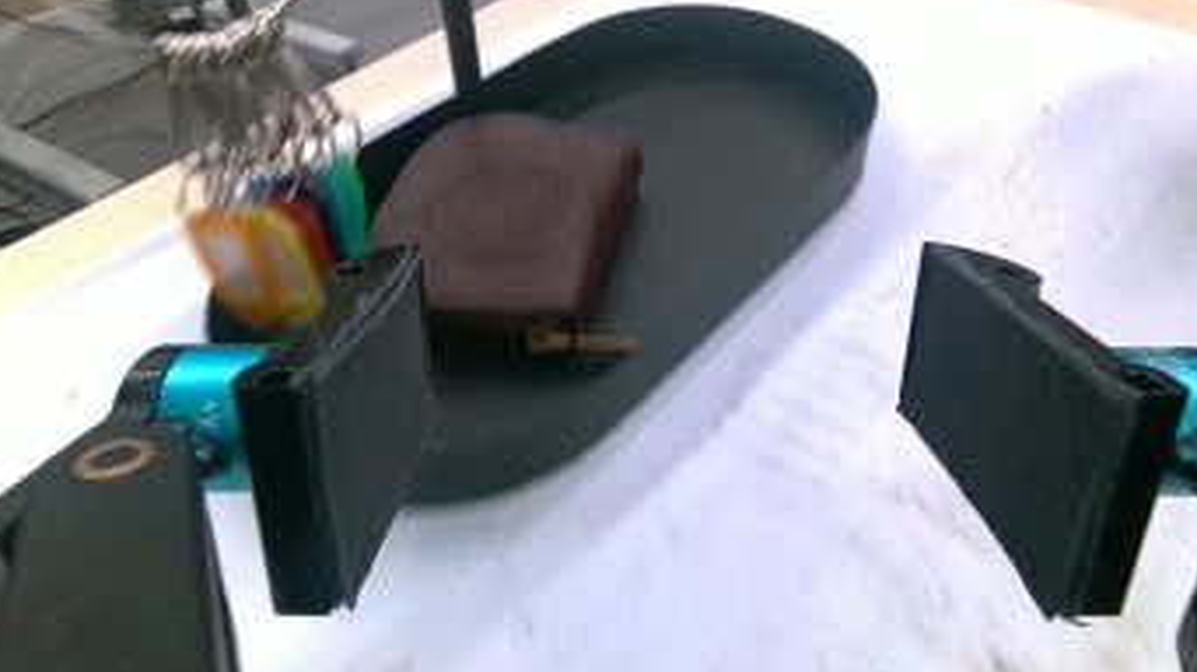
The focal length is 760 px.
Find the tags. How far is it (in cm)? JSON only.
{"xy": [274, 225], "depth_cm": 23.4}
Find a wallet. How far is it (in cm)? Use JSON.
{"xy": [516, 225], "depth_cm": 27.3}
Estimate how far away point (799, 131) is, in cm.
35.3
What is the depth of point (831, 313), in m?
0.275
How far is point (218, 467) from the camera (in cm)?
7.7
